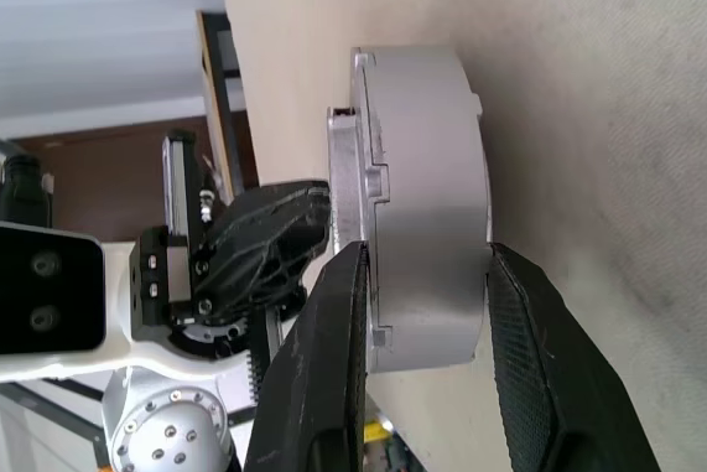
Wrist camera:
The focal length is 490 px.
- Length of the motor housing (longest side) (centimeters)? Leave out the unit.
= 7.1
